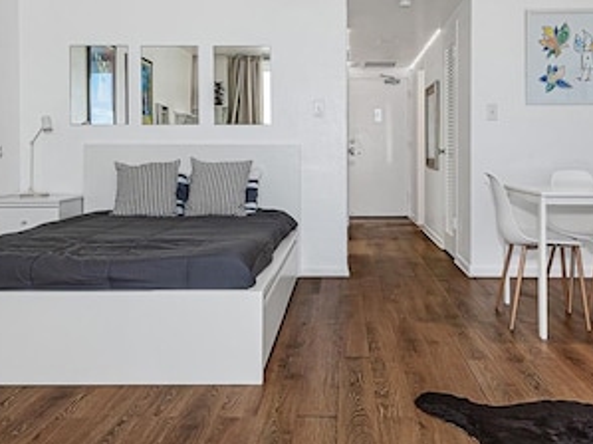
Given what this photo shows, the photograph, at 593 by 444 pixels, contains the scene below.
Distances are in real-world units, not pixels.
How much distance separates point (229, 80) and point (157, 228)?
155 cm

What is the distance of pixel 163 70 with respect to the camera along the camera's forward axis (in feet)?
15.8

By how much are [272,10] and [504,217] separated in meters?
2.39

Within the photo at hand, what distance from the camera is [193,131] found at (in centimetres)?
486

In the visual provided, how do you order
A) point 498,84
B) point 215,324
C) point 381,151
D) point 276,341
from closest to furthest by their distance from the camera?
point 215,324
point 276,341
point 498,84
point 381,151

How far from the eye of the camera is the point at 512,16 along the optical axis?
175 inches

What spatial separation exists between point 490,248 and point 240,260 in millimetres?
2596

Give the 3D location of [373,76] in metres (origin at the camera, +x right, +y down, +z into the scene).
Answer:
(1.19, -2.23, 9.41)

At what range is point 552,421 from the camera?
2.19m

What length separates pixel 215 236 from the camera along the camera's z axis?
3301mm

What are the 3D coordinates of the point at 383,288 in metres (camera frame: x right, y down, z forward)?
(0.63, 0.46, 4.48)

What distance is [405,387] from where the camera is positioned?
260 cm

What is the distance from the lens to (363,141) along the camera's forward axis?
962 cm

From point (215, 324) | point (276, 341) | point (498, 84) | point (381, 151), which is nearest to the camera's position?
point (215, 324)

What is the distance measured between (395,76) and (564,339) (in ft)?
22.1

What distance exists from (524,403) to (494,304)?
1.56 meters

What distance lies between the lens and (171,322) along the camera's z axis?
271 cm

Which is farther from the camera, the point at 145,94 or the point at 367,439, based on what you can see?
the point at 145,94

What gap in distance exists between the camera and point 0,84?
4.69 meters

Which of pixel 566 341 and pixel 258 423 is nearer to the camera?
pixel 258 423

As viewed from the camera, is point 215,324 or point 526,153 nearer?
point 215,324

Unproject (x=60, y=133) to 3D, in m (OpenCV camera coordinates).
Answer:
(-1.73, -0.68, 4.95)

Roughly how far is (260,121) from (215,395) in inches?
103
